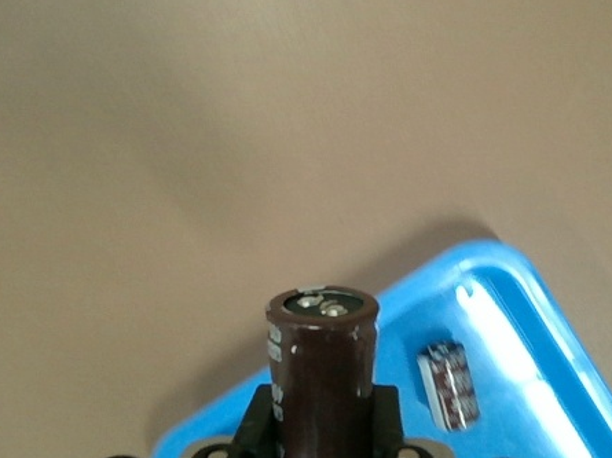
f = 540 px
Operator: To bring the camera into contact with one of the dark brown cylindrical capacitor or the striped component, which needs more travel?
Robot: The striped component
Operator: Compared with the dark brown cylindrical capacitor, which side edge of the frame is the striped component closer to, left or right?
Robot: Right
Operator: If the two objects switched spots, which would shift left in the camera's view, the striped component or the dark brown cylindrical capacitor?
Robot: The striped component
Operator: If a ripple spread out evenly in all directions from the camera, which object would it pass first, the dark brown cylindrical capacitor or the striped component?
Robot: The dark brown cylindrical capacitor
